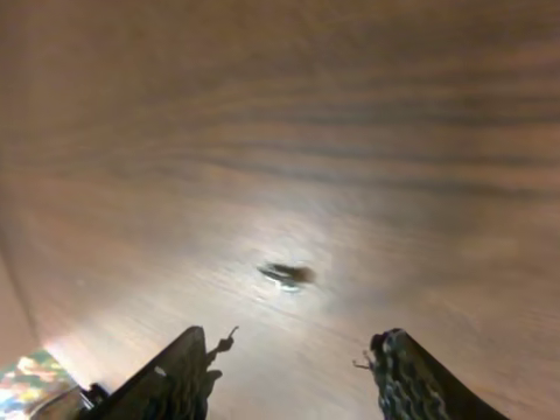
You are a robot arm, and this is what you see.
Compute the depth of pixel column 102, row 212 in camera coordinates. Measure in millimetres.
around 304 millimetres
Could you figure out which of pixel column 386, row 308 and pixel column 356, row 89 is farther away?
pixel column 386, row 308
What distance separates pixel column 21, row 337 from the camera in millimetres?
around 782 millimetres
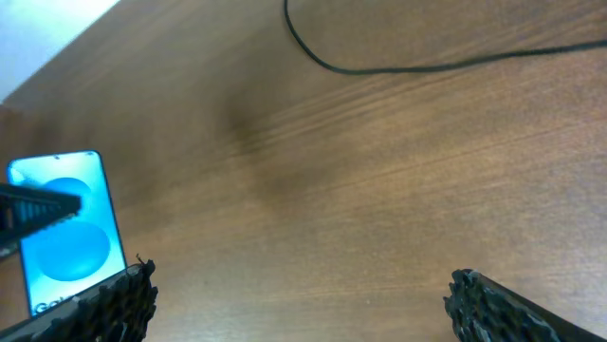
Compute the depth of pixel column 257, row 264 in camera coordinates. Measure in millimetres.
around 350 millimetres
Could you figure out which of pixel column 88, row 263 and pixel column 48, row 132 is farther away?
pixel column 48, row 132
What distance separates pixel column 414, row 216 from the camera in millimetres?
around 277 millimetres
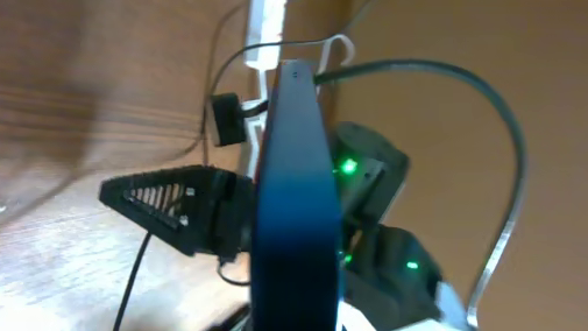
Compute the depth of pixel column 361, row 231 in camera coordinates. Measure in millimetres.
around 318 millimetres
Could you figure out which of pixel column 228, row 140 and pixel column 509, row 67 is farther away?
pixel column 509, row 67
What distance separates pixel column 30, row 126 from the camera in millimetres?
around 283 millimetres
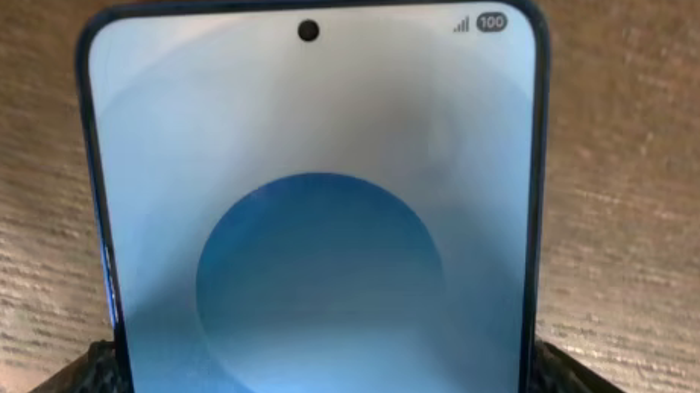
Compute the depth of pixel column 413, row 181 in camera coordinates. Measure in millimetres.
around 77 millimetres
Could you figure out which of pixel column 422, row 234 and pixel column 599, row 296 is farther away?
pixel column 599, row 296
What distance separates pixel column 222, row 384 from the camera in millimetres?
around 86 millimetres
